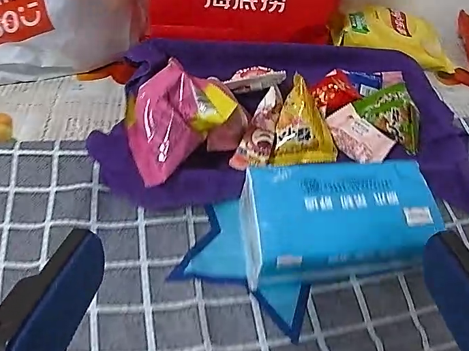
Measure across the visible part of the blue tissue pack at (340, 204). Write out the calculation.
Real size ≈ 9.2 cm
Endpoints: (336, 163), (348, 276)
Apparent size = √((348 - 336)² + (276 - 163)²) = 114 px
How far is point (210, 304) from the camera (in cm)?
29.7
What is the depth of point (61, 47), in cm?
43.5
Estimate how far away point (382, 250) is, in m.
0.295
